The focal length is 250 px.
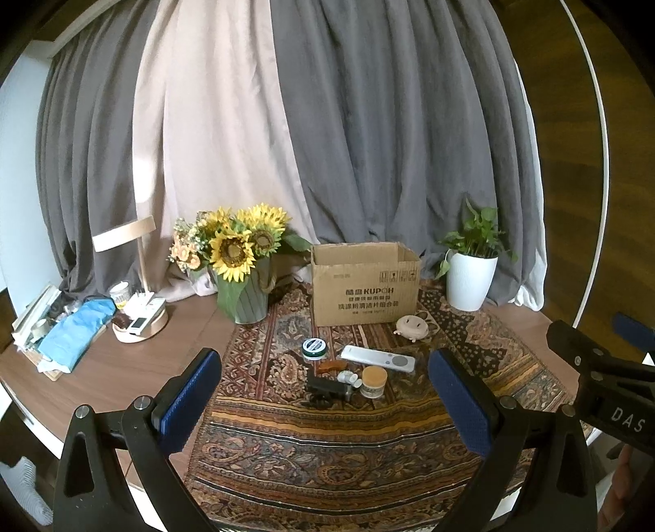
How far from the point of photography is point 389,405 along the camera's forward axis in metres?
0.35

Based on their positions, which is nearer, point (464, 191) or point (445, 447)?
point (445, 447)

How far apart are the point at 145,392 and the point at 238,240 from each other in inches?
13.76

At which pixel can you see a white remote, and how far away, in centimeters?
(376, 358), 43.9 centimeters

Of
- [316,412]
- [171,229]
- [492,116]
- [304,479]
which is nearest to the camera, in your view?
[304,479]

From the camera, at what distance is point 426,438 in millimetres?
282

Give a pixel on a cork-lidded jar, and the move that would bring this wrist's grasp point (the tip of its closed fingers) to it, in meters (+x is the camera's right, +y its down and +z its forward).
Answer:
[374, 381], offset (0.075, 0.123, 0.227)

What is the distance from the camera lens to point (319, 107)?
0.50 metres

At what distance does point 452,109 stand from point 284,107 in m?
0.45

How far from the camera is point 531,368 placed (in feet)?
1.18

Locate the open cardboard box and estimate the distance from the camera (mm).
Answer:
(365,291), 519 mm

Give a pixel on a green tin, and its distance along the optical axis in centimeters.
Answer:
(314, 348), 46.3 centimeters

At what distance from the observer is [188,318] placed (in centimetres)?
60.2

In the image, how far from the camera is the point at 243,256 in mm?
443

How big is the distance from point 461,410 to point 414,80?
65.9cm

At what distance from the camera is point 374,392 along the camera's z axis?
35.9 centimetres

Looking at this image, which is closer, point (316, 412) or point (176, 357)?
point (316, 412)

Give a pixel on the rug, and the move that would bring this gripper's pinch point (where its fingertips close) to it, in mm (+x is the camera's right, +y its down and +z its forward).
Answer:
(327, 458), offset (4, 205, 140)

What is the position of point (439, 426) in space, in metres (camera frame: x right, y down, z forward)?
(0.169, 0.220, 0.297)

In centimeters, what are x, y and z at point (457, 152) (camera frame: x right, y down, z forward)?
(34.2, -32.1, 52.6)

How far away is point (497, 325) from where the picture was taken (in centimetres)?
51.0

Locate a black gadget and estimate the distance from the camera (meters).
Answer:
(326, 385), 0.371 meters

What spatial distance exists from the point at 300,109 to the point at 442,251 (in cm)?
59.1
